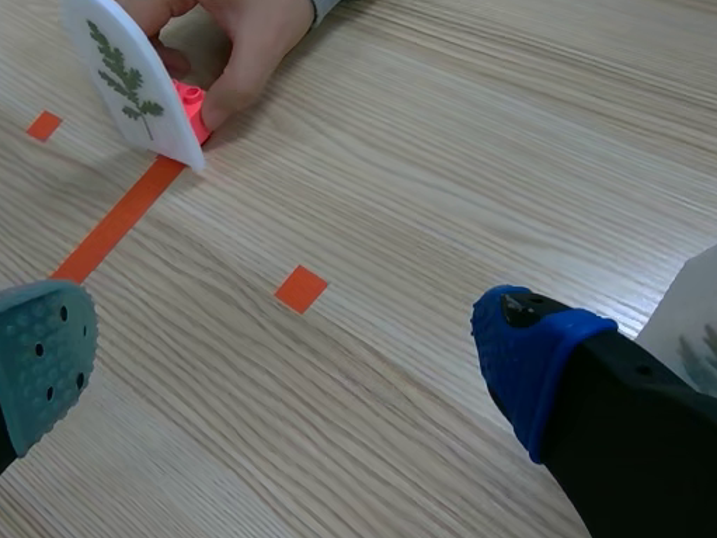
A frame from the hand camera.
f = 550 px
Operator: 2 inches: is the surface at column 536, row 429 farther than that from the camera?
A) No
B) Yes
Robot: B)
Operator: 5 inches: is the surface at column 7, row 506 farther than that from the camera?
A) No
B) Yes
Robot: B)
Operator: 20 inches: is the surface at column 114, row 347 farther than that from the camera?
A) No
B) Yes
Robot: A)
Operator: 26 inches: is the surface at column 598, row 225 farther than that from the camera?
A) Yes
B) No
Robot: B)
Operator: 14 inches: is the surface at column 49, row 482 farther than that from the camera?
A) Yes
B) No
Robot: B)
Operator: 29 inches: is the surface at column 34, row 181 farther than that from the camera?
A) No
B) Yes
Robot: A)
